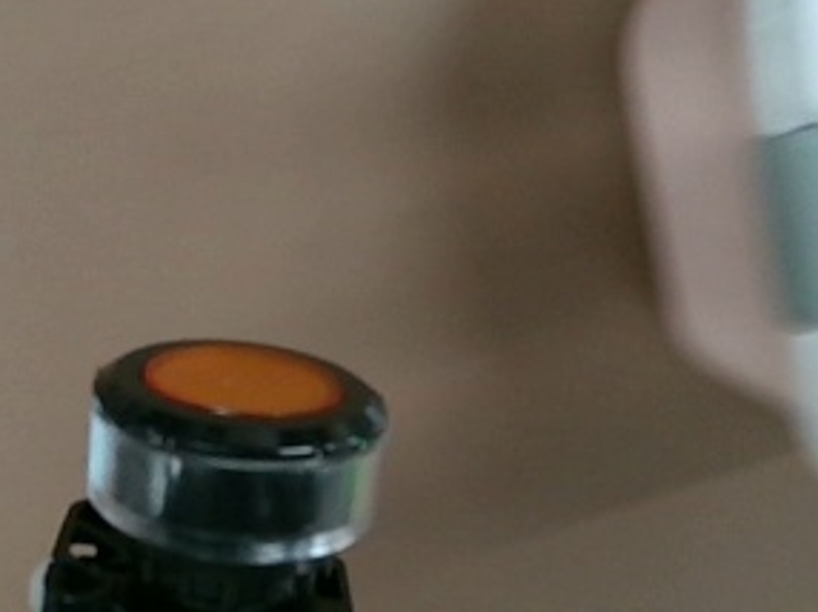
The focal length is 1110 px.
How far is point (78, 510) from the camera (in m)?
0.126
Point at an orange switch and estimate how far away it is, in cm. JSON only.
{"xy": [224, 453], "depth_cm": 10.9}
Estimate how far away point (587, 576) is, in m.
0.520
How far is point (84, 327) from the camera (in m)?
0.462
